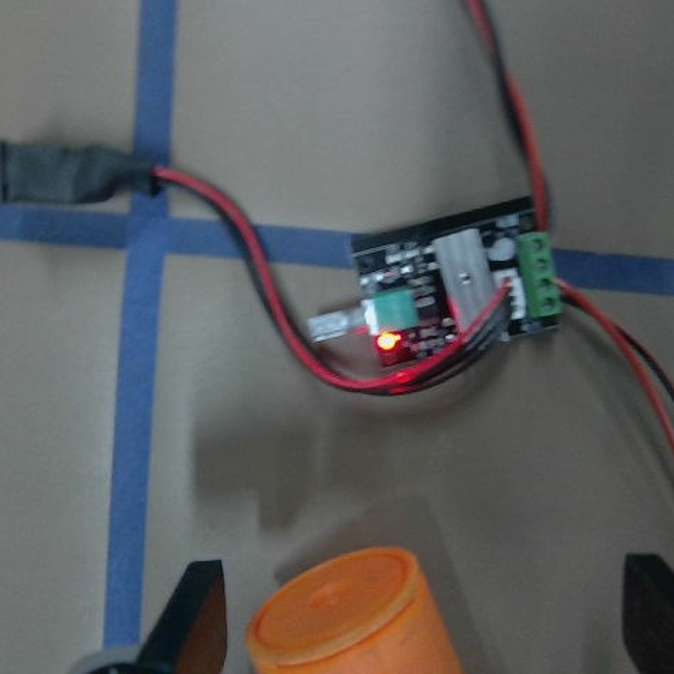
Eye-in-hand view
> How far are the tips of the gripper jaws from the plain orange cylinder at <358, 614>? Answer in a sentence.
Right now, the plain orange cylinder at <358, 614> is 1.9 centimeters from the gripper tips.
